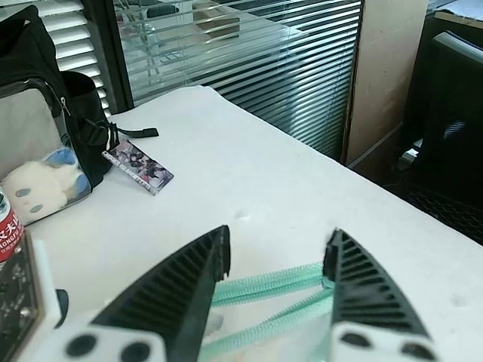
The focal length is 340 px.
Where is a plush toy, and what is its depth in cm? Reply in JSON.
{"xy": [38, 189], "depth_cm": 42.2}
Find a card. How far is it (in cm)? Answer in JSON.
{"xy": [139, 161], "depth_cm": 51.8}
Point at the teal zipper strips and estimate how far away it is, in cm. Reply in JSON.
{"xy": [272, 289], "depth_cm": 16.1}
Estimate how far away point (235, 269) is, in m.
0.409
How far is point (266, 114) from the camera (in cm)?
102.0
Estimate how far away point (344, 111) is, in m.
1.229
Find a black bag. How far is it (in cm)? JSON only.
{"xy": [84, 113], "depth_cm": 45.7}
